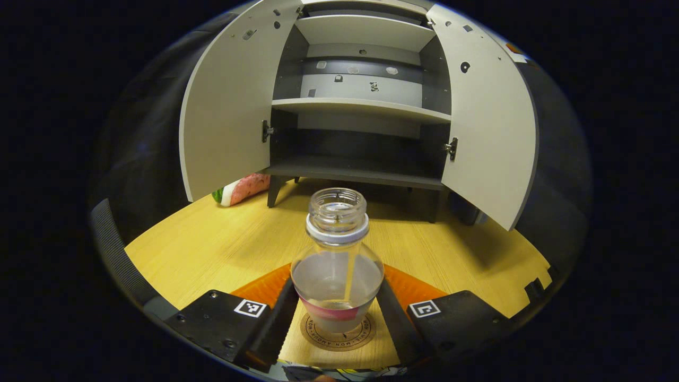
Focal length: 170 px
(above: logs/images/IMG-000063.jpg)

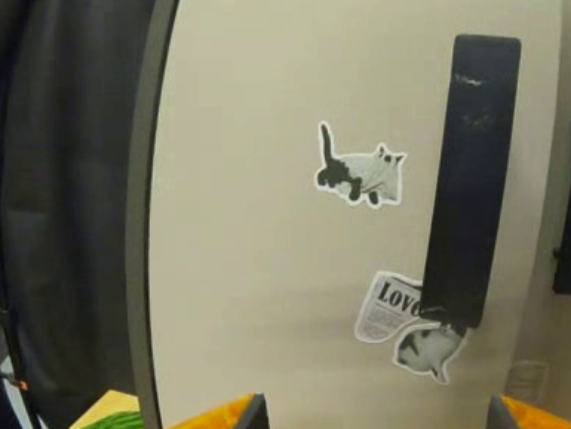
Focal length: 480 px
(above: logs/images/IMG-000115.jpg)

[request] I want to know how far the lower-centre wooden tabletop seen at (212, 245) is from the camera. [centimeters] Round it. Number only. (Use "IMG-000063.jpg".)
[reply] 28
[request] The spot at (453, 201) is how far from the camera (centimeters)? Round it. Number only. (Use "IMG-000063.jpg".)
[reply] 47
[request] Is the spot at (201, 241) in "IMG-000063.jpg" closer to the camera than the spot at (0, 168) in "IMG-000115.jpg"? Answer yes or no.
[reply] Yes
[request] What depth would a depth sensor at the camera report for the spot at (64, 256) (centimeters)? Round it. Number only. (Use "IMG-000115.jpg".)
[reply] 72
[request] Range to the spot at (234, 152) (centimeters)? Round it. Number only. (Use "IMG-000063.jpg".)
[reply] 26
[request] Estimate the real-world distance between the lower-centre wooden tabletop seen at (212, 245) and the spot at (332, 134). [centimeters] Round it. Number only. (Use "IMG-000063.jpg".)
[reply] 52
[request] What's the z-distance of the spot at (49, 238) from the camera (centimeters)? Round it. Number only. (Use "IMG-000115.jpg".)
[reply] 70
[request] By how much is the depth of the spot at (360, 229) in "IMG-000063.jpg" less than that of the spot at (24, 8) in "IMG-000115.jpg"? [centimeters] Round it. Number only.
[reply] 52
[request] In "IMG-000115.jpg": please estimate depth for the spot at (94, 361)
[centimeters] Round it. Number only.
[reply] 77
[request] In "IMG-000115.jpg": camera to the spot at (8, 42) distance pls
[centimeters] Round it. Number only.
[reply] 60
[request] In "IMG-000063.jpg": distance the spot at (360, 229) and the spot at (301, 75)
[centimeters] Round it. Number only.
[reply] 72
